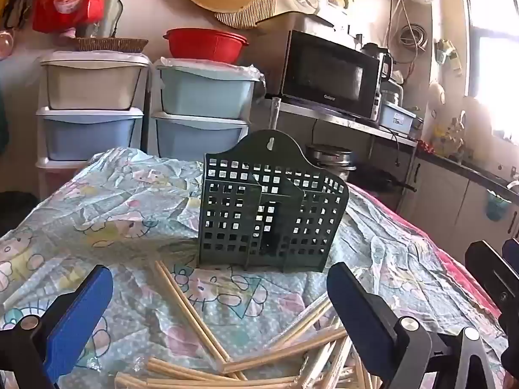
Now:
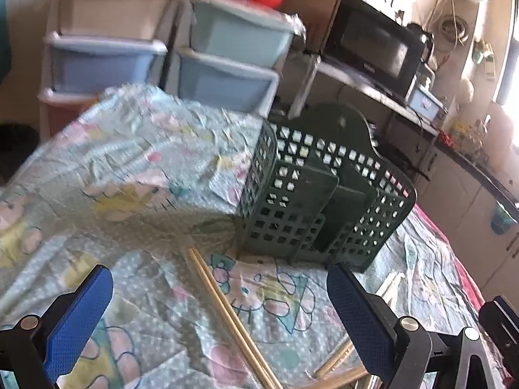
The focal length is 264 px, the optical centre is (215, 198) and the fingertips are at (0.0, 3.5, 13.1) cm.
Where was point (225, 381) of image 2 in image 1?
[179, 351]
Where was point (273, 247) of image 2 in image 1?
[225, 255]
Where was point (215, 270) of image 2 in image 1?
[177, 276]
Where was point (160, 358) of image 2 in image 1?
[126, 333]
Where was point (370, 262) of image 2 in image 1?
[325, 260]
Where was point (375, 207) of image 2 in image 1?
[307, 207]
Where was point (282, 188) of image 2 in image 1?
[219, 203]
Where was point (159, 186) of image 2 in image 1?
[134, 221]
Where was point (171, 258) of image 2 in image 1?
[141, 269]
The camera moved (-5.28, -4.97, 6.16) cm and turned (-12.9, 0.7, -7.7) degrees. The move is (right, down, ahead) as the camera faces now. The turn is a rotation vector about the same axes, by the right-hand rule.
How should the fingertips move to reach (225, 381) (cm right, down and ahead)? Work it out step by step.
Same point in image 1: (179, 351)
Lens distortion: too large to triangulate
Depth ≈ 14.8 cm
Right of the camera ≈ 0.7 cm
Down from the camera ≈ 12.5 cm
Offset = (right, down, depth) − fingertips = (0.7, 12.5, 14.8) − (0.0, 3.5, 13.1) = (0.7, 9.0, 1.7) cm
Would closing now pinch that exact spot? no
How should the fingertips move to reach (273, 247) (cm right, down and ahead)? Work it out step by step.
Same point in image 1: (225, 255)
Lens distortion: small
Corrected for the turn = (225, 255) rotated by (12.9, -0.7, 7.7) degrees = (218, 195)
Parallax in x = 218 − 273 = -55 px
Pixels from centre = 218 − 215 = 3 px
Depth = (focal length × move right − pixels from centre × move ahead) / parallax = (264 × (-5.28) − 3 × 6.16) / (-55) = (-1393.92 − 18.48) / (-55) = -1412.4 / (-55) = 25.7 cm
Right of the camera ≈ 5.8 cm
Down from the camera ≈ 4.9 cm
Offset = (right, down, depth) − fingertips = (5.8, 4.9, 25.7) − (0.0, 3.5, 13.1) = (5.8, 1.4, 12.6) cm
Would closing now pinch that exact spot? no
